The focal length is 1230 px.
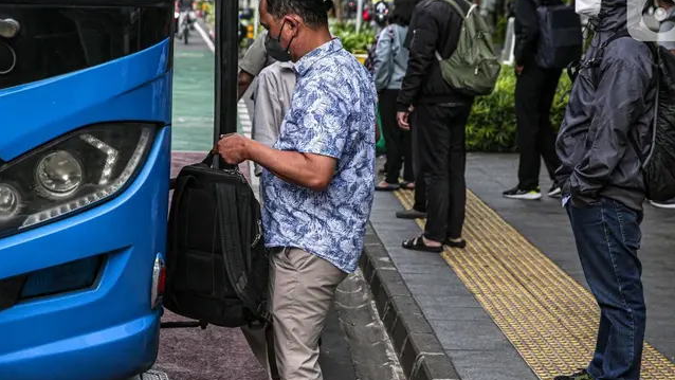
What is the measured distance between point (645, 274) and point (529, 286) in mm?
876

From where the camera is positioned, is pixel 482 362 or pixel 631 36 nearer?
pixel 631 36

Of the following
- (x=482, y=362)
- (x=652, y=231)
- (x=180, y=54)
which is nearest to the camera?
(x=482, y=362)

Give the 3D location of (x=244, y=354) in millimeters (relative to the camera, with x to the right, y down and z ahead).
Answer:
(-478, 846, 6345)

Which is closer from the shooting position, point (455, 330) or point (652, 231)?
point (455, 330)

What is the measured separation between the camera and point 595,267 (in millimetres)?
4855

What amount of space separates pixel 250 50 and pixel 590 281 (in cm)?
319

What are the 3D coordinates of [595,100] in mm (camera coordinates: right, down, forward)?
(975, -341, 4687)

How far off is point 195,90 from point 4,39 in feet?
62.7

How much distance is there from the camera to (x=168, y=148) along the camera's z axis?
13.0ft

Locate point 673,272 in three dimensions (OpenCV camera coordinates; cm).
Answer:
(213, 52, 786)

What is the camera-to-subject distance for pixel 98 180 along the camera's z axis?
363 cm

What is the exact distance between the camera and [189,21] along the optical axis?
4381cm

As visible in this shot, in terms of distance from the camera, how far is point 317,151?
3.94 meters

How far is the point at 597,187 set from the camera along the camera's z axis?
467cm

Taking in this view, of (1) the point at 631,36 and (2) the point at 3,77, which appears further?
(1) the point at 631,36

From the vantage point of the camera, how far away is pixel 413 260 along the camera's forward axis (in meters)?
7.99

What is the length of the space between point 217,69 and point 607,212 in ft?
5.32

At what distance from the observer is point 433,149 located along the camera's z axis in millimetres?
8074

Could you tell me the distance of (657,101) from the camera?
469cm

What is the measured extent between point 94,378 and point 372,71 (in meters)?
7.13

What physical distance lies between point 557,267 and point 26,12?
5.14 m

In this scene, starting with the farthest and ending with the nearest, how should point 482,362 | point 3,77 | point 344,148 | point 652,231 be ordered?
point 652,231, point 482,362, point 344,148, point 3,77
